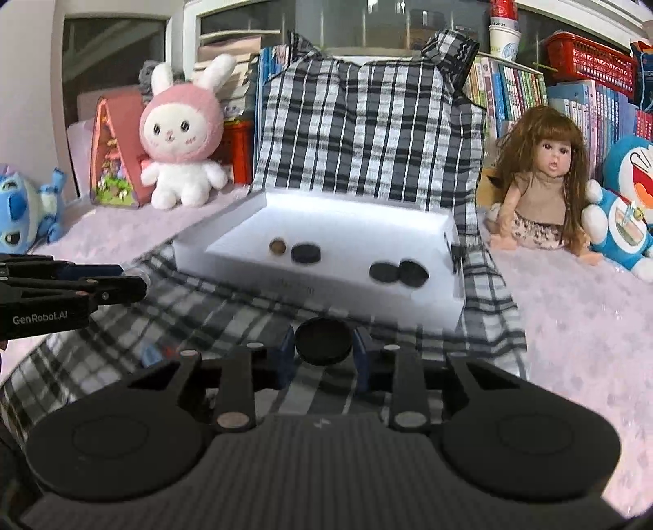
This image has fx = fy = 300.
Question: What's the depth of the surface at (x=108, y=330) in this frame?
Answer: around 0.233 m

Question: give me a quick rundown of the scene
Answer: A shallow white box holding some small dark round pieces sits on a black and white checked cloth. Around it are plush toys and a doll on a pale pink surface, with books and baskets behind. Black gripper hardware fills the foreground.

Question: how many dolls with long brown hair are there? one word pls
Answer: One

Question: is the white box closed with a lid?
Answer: No, it's open at the top.

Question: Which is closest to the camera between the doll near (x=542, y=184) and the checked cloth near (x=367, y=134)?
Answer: the doll

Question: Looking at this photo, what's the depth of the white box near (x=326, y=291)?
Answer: around 0.267 m

